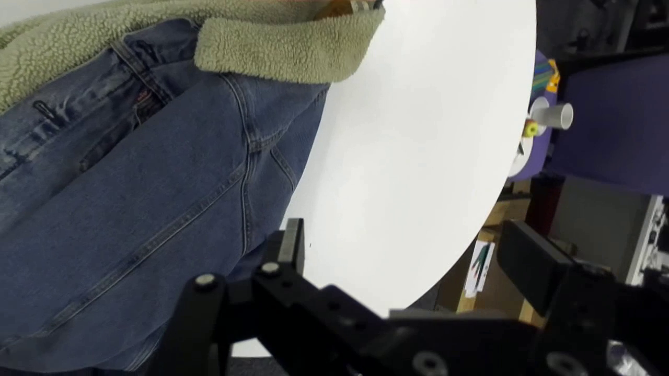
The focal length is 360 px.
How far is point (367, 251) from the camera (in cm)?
74.9
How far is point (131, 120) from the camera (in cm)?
44.6
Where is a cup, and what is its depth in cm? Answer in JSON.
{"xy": [553, 116], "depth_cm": 123.8}
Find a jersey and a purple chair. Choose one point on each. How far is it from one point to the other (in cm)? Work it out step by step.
Jersey: at (140, 208), depth ≈ 40.1 cm
Purple chair: at (617, 120), depth ≈ 123.2 cm
Gap across the image ≈ 123.0 cm
Depth gap = 123.2 - 40.1 = 83.1 cm
Distance = √(gap across the image² + depth gap²) = √(123.0² + 83.1²) = 148.4 cm
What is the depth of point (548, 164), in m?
1.44
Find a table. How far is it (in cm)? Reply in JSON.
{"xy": [418, 131], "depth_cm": 75.5}
